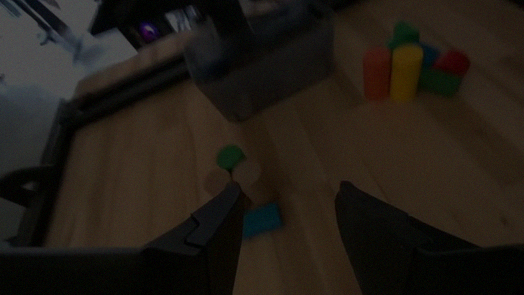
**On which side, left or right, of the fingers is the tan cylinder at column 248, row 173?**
Left.

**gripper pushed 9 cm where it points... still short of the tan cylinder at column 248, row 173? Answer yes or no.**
Yes.

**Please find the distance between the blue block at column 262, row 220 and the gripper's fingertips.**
17.6 cm.

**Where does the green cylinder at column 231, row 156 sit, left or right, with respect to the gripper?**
Left.

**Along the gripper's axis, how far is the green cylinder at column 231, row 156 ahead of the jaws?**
18.1 cm.

